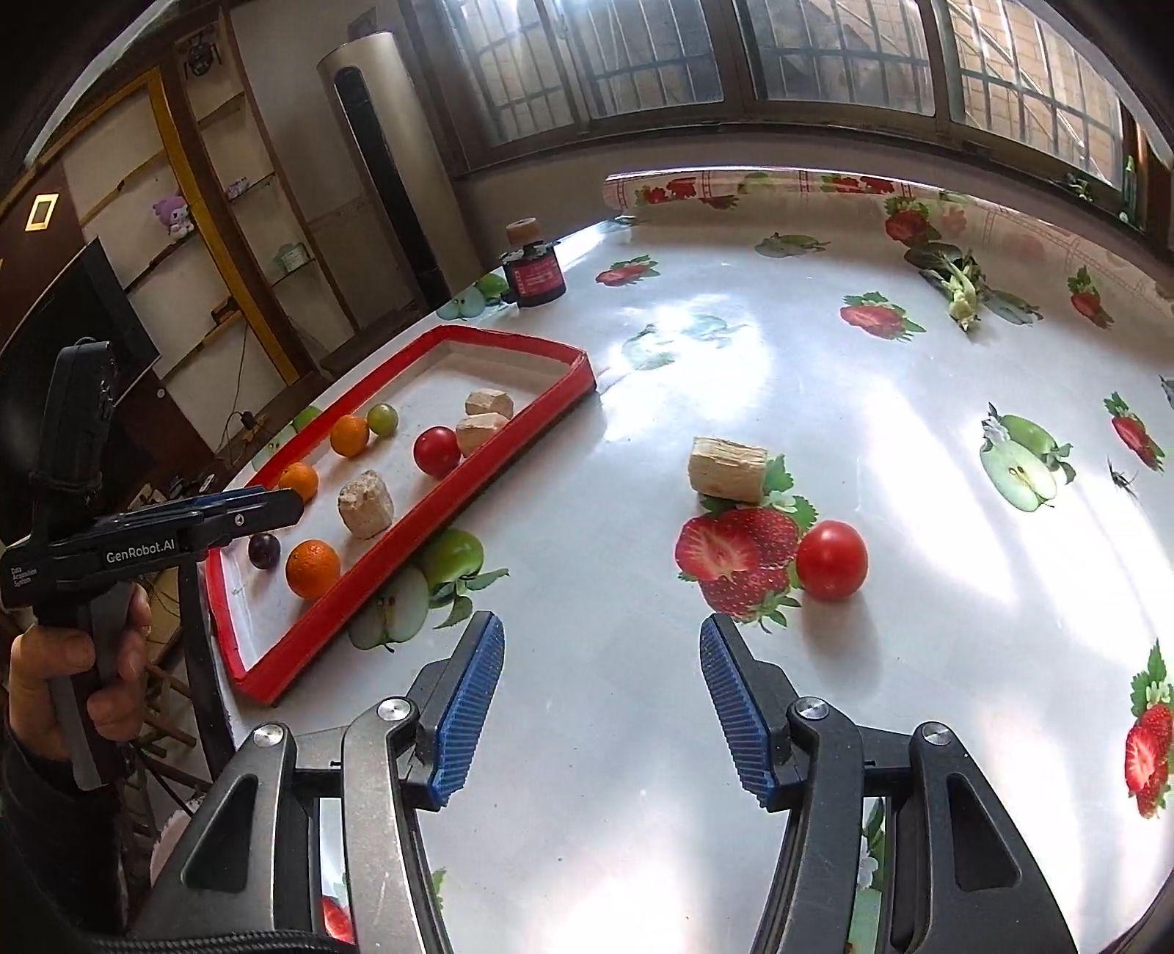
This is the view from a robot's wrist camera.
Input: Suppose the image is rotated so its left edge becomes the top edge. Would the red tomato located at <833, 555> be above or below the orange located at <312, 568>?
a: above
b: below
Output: b
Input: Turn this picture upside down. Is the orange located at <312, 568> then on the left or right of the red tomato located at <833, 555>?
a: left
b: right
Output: b
